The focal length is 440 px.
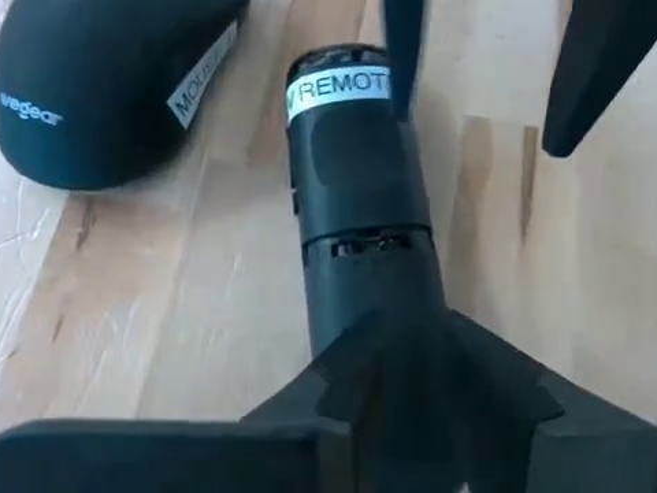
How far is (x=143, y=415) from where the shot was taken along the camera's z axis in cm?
13.9

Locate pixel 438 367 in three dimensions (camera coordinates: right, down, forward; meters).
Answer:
(0.024, 0.026, 0.092)

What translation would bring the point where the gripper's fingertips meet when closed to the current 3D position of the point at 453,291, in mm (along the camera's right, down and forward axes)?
(22, -5, 38)

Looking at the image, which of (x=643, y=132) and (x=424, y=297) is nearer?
(x=424, y=297)

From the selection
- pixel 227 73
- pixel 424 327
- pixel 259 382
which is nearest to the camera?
pixel 424 327

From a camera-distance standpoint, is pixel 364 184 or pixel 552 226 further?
pixel 552 226

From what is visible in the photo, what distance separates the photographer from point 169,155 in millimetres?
162

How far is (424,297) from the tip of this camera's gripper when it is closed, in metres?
0.011

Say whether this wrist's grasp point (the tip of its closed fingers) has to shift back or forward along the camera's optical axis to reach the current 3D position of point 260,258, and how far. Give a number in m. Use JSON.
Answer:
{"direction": "forward", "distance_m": 0.043}

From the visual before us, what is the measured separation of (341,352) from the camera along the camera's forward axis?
78 mm

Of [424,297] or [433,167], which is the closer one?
[424,297]

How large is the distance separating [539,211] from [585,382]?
0.195 ft

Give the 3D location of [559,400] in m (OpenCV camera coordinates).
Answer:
(0.033, 0.022, 0.060)

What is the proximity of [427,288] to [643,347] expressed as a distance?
0.301 ft

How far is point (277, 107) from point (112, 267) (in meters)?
0.079

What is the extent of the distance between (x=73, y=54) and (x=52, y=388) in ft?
0.328

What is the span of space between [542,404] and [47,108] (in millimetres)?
147

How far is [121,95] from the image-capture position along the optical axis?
137 millimetres

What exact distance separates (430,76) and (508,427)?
0.141 m

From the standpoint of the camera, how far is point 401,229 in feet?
0.357

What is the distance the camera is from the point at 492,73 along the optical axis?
16.7 centimetres

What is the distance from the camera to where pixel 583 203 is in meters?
0.152

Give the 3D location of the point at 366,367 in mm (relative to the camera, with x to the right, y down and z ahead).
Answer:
(6, 20, 73)

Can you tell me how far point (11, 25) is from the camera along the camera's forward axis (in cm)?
13.7

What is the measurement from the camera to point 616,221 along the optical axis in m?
0.150

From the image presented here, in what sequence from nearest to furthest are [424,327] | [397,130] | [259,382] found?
[424,327] < [397,130] < [259,382]

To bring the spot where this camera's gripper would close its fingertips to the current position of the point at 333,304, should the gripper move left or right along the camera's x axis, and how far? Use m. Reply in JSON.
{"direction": "left", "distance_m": 0.018}
